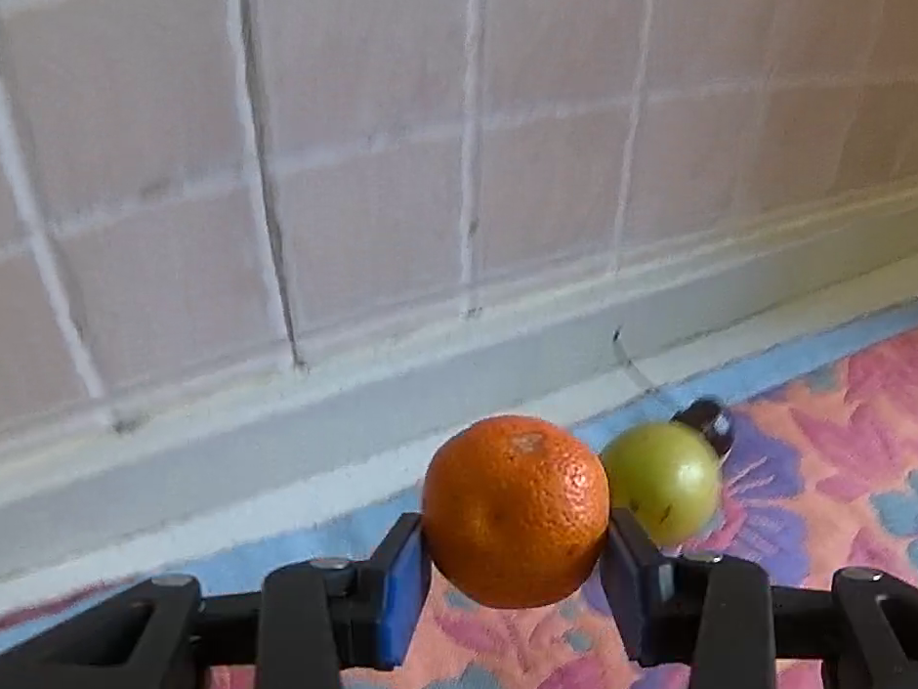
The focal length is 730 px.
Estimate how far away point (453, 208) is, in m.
0.27
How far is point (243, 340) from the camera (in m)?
0.26
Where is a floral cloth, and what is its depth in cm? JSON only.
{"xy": [854, 443], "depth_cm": 31.1}
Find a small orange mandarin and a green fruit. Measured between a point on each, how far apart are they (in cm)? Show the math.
Small orange mandarin: pixel (517, 508), depth: about 13.5 cm
Green fruit: pixel (673, 477), depth: about 24.7 cm
Offset in the image plane: about 5.6 cm
Depth offset = 24.7 - 13.5 = 11.2 cm
Total distance = sqrt(offset in the image plane^2 + depth offset^2) = sqrt(5.6^2 + 11.2^2) = 12.5 cm
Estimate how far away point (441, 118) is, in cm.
24.3
